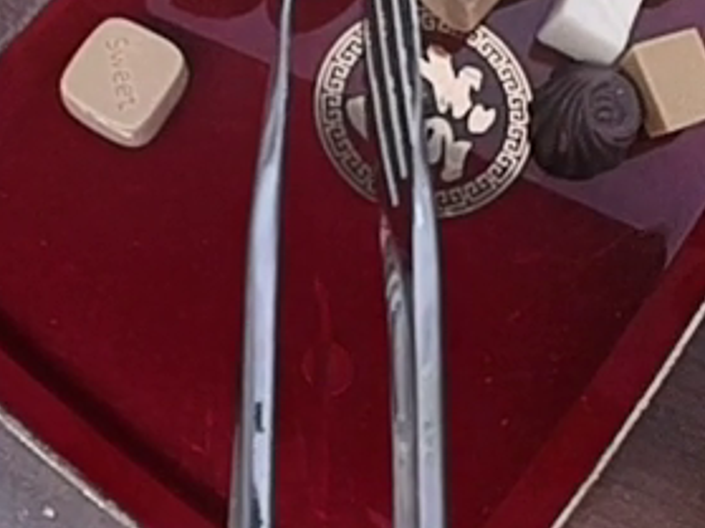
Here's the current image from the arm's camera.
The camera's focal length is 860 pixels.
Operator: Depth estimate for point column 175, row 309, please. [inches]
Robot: Roughly 7.8 in.
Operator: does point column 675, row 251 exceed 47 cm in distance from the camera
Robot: Nope.
